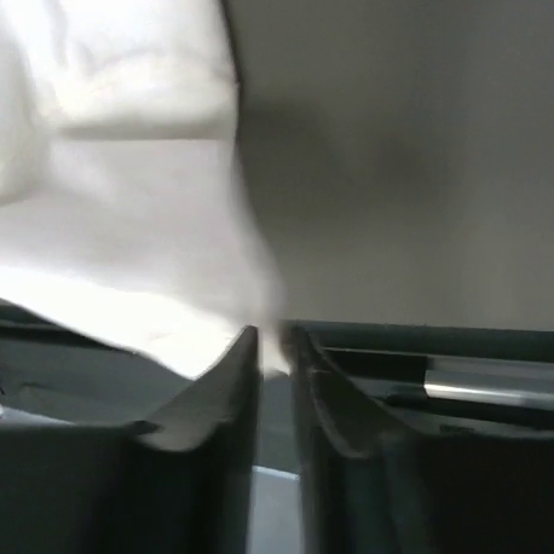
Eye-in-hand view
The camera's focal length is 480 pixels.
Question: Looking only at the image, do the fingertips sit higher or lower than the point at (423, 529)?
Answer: Higher.

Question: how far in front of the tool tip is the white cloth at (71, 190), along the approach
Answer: 3.2 in.

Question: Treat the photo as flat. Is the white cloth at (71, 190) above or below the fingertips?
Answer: Above.

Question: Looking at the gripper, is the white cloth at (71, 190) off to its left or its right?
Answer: Left.

